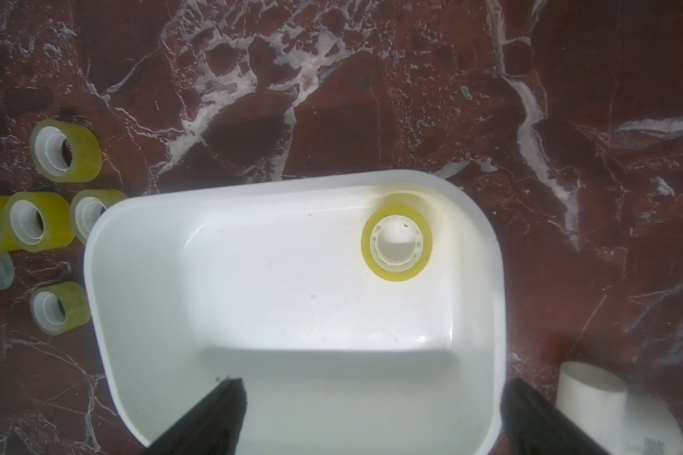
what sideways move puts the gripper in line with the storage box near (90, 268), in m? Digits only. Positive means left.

0.176

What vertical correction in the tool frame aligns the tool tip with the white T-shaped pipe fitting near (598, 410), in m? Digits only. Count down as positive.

0.074

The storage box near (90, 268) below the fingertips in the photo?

no

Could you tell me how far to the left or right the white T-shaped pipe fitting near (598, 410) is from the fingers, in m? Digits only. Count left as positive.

-0.137

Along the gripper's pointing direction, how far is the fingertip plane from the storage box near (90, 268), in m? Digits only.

0.080

